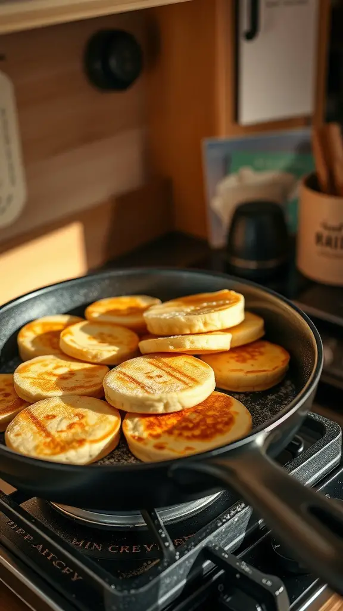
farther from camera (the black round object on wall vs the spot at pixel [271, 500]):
The black round object on wall.
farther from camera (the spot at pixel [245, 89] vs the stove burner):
The spot at pixel [245, 89].
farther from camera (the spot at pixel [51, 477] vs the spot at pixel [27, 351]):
The spot at pixel [27, 351].
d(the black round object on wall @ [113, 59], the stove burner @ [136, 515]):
53.9 centimetres.
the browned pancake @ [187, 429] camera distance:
79.9 centimetres.
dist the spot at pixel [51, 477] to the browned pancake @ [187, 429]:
12.0 centimetres.
